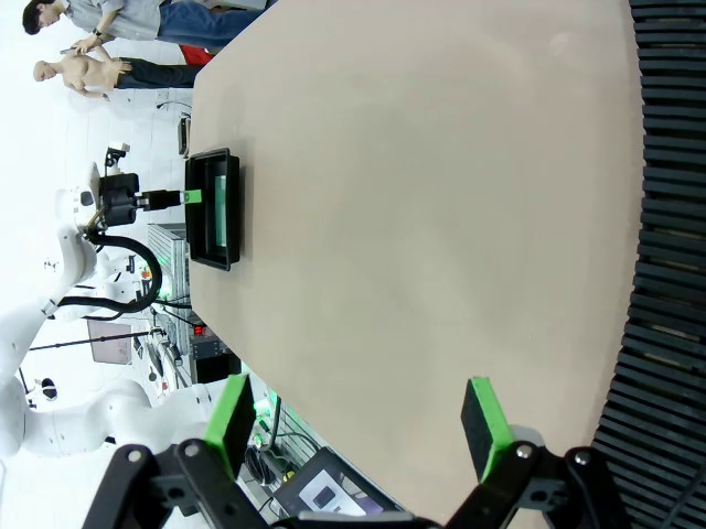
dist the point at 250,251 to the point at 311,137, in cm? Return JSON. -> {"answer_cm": 23.2}
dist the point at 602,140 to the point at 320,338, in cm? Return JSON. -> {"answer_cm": 35.7}
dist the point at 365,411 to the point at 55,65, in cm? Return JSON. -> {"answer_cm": 328.5}
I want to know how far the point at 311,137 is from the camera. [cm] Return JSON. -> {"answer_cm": 43.5}
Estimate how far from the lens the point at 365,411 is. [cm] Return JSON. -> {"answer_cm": 39.3}
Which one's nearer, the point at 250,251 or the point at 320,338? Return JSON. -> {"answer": "point at 320,338"}
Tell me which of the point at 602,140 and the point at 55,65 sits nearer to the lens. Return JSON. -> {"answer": "point at 602,140"}
